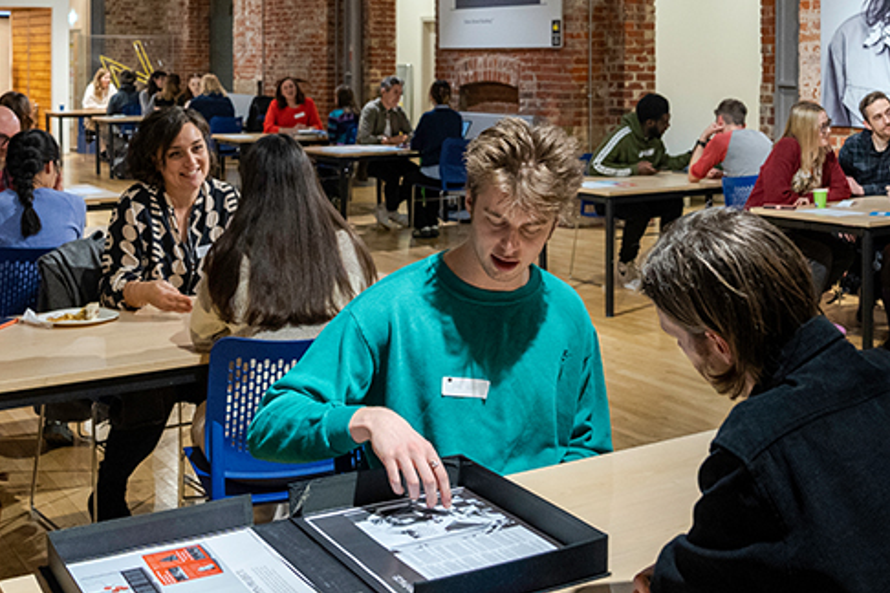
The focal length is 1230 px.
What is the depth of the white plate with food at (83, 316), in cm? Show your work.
Edges: (47, 319), (118, 310)
Actual size ≈ 21.5 cm
Size in the image = √((118 − 47)² + (319 − 310)²) = 72 px
Depth = focal length × actual size ÷ size in the image = 1230 × 21.5 ÷ 72 = 367.3 cm
